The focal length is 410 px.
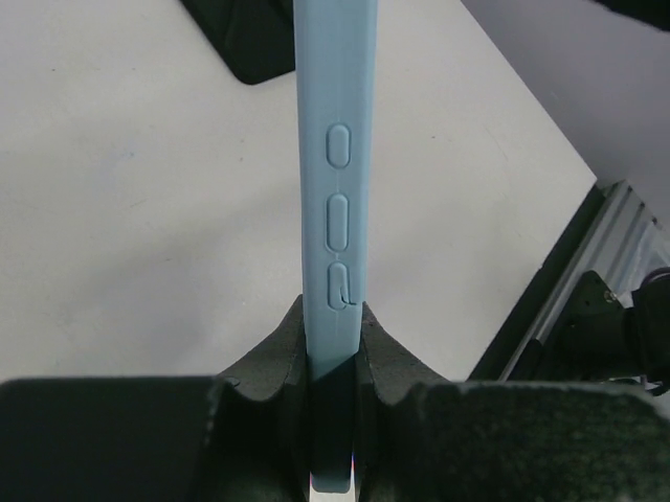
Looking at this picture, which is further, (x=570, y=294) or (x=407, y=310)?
(x=570, y=294)

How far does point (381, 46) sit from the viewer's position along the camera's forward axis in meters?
0.440

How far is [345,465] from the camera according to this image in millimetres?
99

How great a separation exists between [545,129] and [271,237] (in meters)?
0.431

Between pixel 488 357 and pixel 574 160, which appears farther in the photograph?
pixel 574 160

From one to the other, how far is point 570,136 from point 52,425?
702mm

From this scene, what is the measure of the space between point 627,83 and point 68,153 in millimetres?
627

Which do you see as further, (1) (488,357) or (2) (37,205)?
(1) (488,357)

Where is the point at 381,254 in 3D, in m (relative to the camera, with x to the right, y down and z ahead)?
(0.038, -0.002, 0.353)

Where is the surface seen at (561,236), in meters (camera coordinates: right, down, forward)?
(0.265, -0.024, 0.482)

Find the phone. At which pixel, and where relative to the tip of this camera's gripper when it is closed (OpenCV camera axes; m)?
(333, 209), offset (0.001, -0.025, -0.079)

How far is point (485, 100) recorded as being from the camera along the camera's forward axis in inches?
19.63

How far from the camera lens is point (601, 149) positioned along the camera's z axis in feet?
1.913

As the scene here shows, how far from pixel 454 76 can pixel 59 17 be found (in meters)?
0.393

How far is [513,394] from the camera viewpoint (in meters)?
0.033

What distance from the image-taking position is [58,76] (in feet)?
0.901

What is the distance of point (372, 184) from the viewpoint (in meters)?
0.375

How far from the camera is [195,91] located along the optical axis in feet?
1.047
